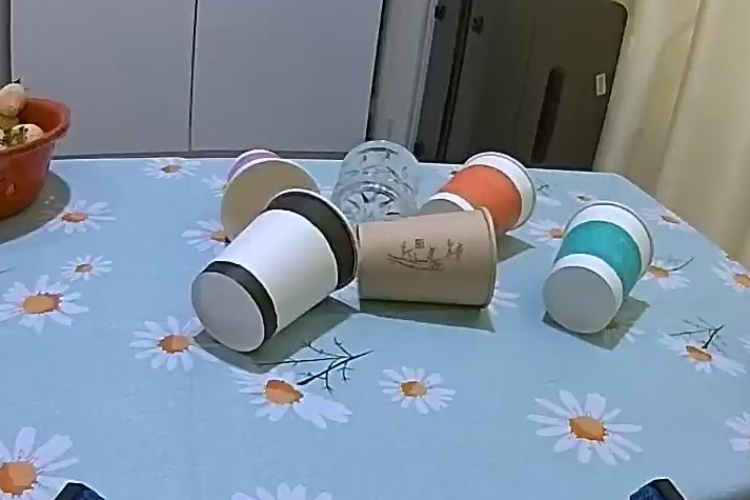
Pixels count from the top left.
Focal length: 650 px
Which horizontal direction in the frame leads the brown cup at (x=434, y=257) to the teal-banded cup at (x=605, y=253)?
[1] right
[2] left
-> 1
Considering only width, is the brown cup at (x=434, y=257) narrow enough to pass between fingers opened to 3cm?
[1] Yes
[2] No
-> 2
